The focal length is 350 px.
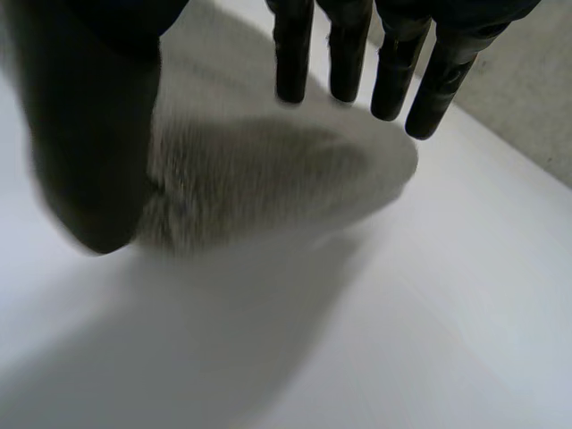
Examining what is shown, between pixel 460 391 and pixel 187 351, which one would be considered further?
pixel 460 391

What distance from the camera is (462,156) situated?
0.485 m

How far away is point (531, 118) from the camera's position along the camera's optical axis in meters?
0.580

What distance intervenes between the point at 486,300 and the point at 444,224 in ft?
0.275

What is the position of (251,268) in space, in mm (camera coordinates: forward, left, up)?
(254, 23, -41)

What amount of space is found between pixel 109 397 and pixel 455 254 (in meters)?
0.316

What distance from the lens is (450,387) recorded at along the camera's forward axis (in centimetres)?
26.4

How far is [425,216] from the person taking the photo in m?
0.366

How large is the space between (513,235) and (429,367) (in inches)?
9.10

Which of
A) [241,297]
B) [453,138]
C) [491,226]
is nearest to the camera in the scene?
[241,297]

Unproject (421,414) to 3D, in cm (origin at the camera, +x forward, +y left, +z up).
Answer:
(24.4, -9.7, -14.2)

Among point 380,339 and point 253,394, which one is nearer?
point 253,394

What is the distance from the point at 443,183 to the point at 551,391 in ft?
0.734

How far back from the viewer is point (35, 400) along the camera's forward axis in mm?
169

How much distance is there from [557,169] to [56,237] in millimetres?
705

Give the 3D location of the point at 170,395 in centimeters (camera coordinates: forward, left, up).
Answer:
(19.2, 6.2, -10.1)

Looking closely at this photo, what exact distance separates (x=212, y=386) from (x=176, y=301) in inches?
2.15

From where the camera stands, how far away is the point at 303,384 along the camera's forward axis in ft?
0.721

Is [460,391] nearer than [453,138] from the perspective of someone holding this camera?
Yes

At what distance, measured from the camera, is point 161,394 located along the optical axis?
0.189 metres

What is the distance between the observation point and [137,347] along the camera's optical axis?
0.198 metres

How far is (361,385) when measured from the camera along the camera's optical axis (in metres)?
0.234

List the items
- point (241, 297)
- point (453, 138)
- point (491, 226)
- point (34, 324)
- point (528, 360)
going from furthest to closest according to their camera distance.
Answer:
point (453, 138), point (491, 226), point (528, 360), point (241, 297), point (34, 324)
